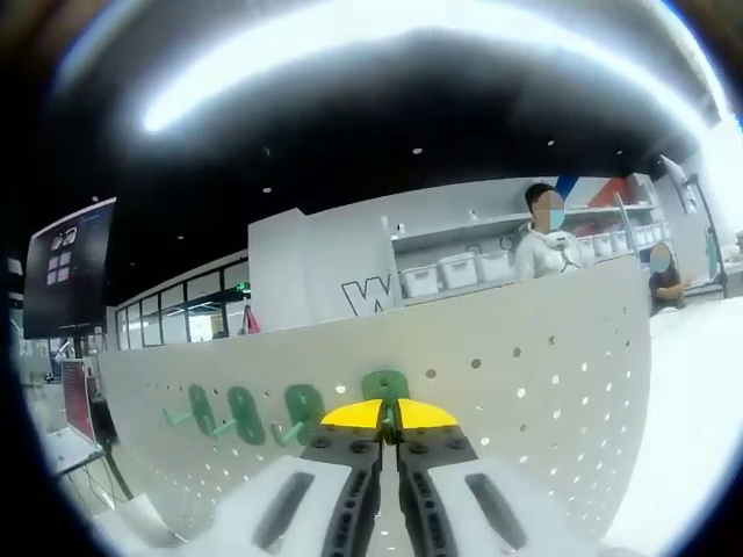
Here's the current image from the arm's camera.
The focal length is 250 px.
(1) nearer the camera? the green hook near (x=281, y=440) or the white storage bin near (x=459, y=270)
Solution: green hook
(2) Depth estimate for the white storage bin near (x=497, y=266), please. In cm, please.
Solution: 198.8
